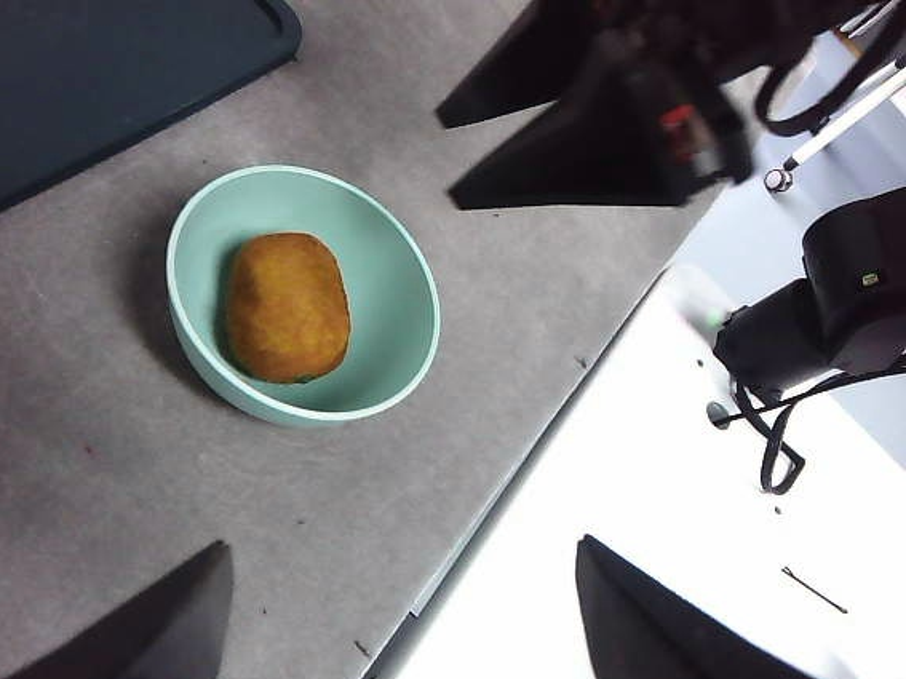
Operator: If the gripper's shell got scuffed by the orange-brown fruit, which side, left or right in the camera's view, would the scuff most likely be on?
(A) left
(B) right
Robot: A
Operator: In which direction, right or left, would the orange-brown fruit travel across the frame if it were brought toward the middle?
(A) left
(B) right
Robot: B
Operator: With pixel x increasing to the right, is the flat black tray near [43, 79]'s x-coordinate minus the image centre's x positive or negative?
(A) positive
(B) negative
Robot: B
